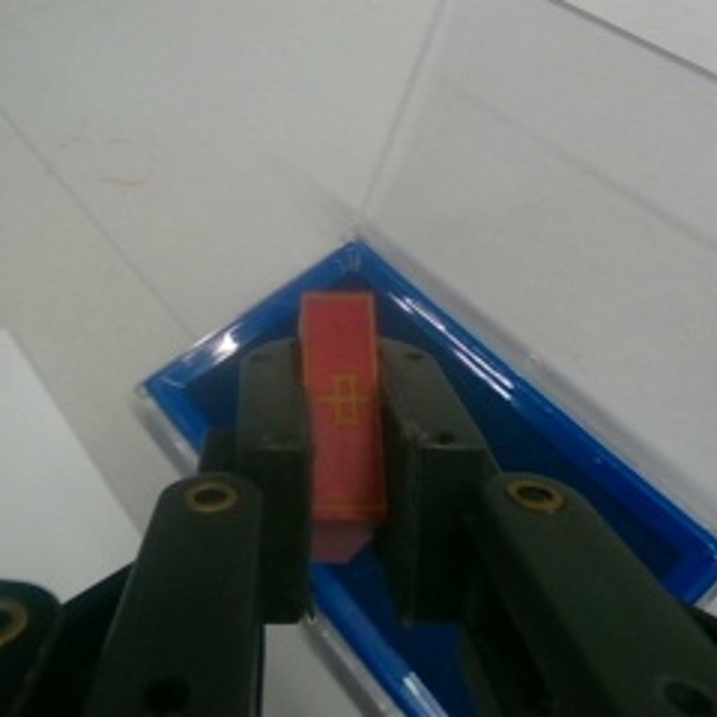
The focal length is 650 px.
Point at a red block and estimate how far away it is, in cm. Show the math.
Location: (339, 315)
Edge pixels: (336, 295), (351, 558)
Apparent size = sqrt((351 - 336)**2 + (558 - 295)**2) = 263 px
True size ~ 3.9 cm
Depth = focal length * true size / apparent size = 650 * 3.9 / 263 = 9.6 cm
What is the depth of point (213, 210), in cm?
24.3
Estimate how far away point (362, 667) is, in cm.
14.7
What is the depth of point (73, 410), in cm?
20.4
